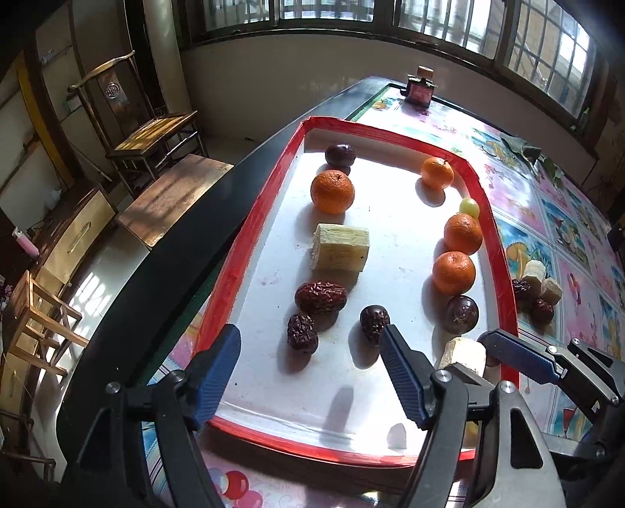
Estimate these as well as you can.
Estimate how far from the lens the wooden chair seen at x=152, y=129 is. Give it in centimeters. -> Approximately 93.1cm.
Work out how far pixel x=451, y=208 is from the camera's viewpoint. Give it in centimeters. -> It's about 21.6cm away.
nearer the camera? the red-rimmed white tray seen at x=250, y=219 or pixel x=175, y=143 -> I'd say the red-rimmed white tray seen at x=250, y=219.
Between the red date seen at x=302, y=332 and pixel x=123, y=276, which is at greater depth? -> Pixel x=123, y=276 is deeper.
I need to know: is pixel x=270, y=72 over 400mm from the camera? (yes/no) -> Yes.
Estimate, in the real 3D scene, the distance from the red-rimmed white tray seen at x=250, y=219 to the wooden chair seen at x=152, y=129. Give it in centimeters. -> Looks like 130.2cm.
